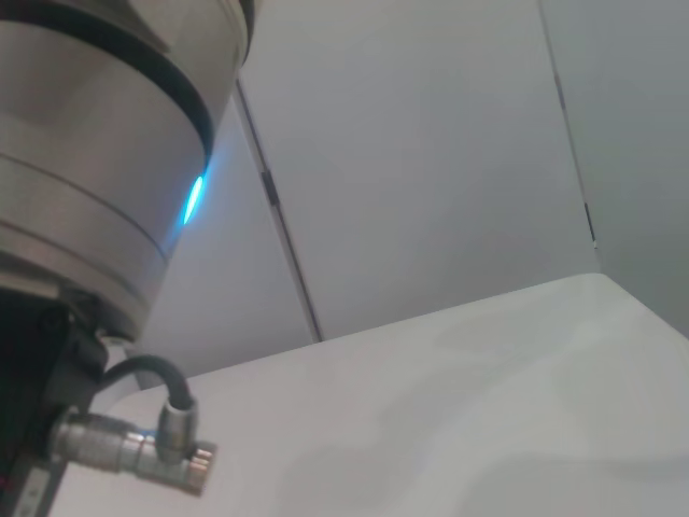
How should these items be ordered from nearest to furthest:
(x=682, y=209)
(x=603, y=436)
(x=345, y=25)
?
(x=603, y=436)
(x=682, y=209)
(x=345, y=25)

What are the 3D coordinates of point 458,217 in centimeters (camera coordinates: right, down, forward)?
(14.6, -5.4, 79.0)

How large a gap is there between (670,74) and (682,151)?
7.2cm

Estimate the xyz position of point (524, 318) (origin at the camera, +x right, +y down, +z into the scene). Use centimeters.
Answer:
(19.1, 5.8, 67.0)

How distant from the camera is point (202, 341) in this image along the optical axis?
86.5cm

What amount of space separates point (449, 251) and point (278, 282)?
0.714 ft

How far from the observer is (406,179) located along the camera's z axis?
784 mm

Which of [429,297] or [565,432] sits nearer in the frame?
[565,432]

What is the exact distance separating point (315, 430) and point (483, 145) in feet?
1.290

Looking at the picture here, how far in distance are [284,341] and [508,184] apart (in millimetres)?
342

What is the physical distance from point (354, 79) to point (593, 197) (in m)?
0.310

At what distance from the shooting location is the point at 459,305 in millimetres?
773

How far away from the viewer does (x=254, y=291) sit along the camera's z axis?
32.97 inches

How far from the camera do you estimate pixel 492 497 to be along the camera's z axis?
15.83 inches

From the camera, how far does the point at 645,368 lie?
1.643ft

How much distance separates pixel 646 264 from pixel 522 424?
355 mm

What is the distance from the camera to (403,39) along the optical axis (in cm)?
74.3

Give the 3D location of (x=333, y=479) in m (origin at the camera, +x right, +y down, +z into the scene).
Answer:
(-0.003, 0.159, 0.480)

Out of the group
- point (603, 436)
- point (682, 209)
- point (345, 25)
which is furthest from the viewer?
point (345, 25)

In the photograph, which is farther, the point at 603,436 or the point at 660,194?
the point at 660,194

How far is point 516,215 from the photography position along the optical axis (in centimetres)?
78.6

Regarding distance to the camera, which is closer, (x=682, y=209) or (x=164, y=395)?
(x=682, y=209)

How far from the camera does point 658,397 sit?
0.457 meters
